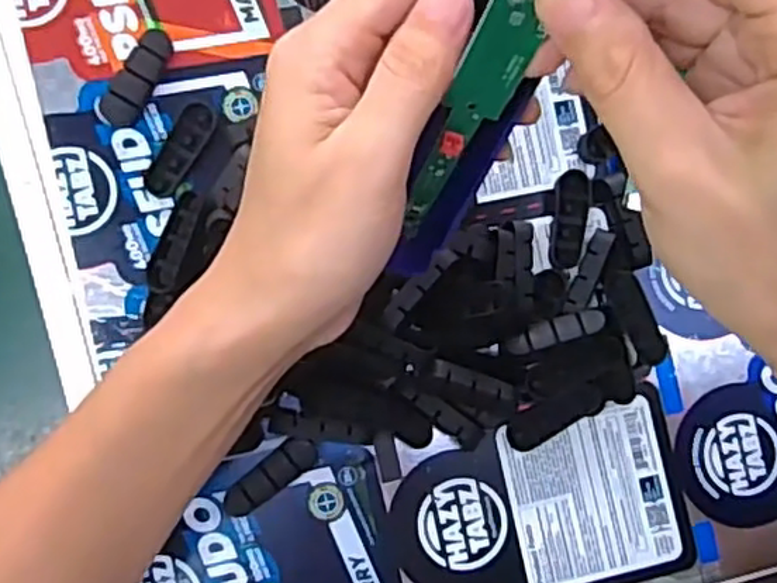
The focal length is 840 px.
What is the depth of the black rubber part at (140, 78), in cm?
38.6
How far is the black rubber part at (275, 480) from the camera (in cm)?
38.8
